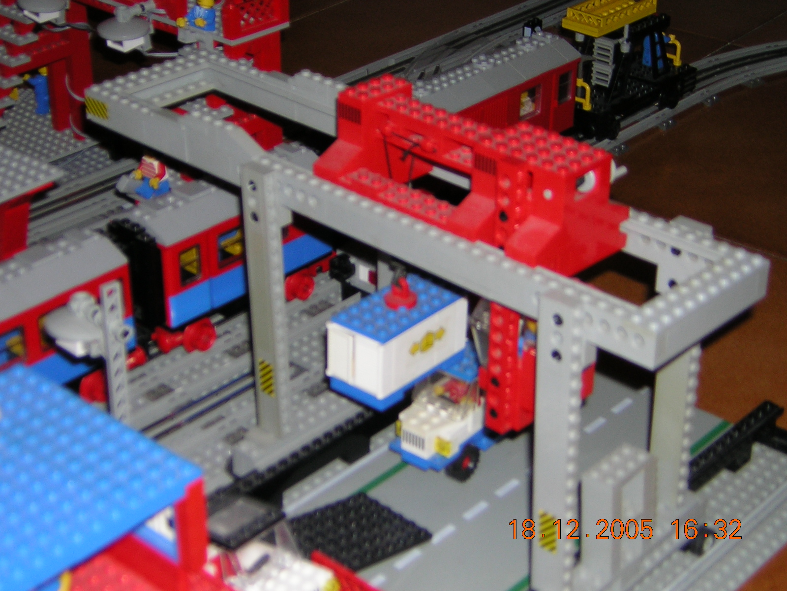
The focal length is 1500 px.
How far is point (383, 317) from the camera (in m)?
0.72
